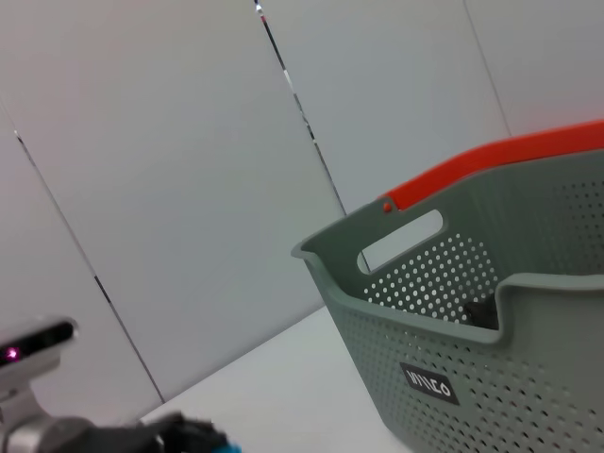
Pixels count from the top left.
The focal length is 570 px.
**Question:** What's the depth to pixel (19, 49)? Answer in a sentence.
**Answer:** The distance between the lens and pixel (19, 49) is 30.5 inches.

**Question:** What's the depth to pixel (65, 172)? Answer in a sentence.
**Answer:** The distance between the lens and pixel (65, 172) is 31.6 inches.

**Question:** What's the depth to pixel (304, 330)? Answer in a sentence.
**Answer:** The distance between the lens and pixel (304, 330) is 34.5 inches.

